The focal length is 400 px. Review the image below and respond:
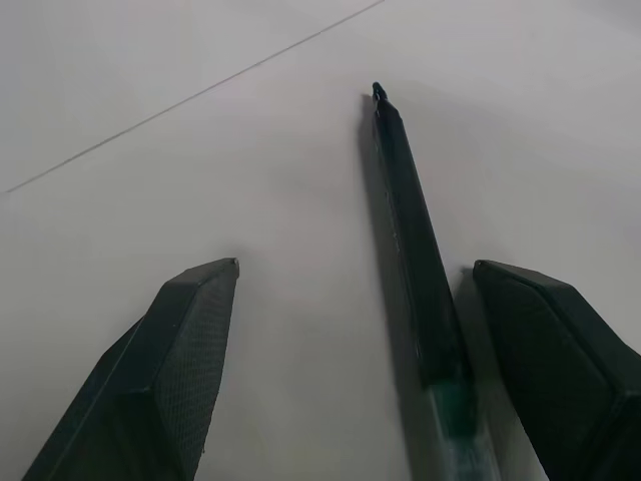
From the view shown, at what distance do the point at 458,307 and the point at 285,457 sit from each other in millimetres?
51

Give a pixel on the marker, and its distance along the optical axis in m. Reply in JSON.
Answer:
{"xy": [411, 242], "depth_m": 0.093}

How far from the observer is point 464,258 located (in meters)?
0.10

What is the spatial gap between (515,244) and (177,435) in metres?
0.09

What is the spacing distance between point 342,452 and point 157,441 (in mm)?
36

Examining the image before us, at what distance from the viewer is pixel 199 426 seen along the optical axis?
0.07m

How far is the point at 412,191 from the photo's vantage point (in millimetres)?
101

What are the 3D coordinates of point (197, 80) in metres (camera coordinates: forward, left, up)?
(0.140, 0.043, 0.057)

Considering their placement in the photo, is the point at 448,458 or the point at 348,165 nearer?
the point at 448,458

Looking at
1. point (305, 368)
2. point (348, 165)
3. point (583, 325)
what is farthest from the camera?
point (348, 165)

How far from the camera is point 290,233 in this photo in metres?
0.10

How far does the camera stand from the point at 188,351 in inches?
2.61

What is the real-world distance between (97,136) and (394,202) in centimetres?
9.6

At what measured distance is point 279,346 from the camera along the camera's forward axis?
0.09 meters

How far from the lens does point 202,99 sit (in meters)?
0.13

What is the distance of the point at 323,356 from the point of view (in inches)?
3.47

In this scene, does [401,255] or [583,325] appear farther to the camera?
[401,255]

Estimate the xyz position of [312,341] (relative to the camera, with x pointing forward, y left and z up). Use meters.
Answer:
(0.090, 0.002, -0.023)
